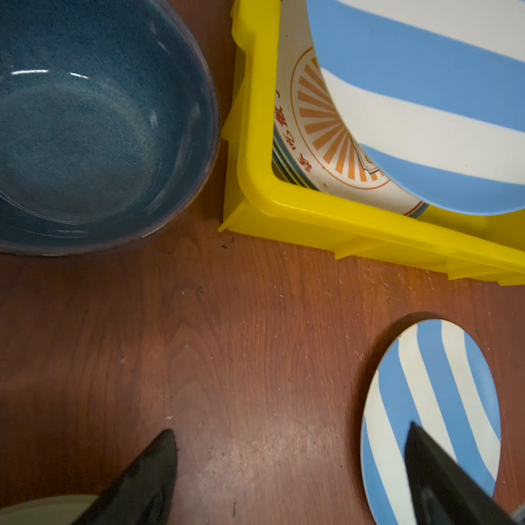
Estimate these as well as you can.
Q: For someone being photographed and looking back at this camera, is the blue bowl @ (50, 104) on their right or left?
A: Right
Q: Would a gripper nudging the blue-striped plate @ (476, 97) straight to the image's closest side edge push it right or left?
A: Right
